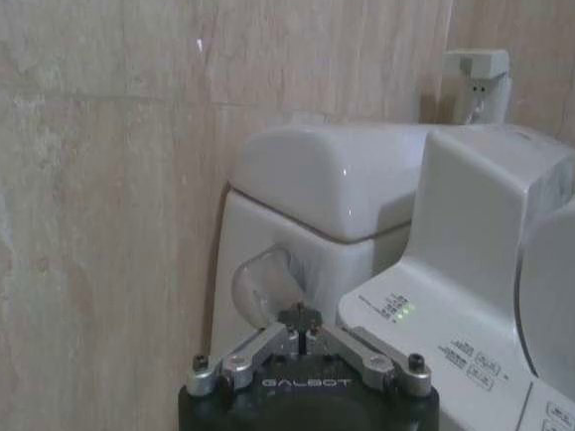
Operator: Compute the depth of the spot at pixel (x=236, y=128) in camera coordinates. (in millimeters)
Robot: Maybe 378 mm.
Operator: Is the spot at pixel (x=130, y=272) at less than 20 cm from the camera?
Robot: no
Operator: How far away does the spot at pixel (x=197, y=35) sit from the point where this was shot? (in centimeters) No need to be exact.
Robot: 32 cm from the camera.
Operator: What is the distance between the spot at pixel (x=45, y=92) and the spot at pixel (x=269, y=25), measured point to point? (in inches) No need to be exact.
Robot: It's about 9 in.
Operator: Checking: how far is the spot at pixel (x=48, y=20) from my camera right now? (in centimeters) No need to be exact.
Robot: The depth is 24 cm.
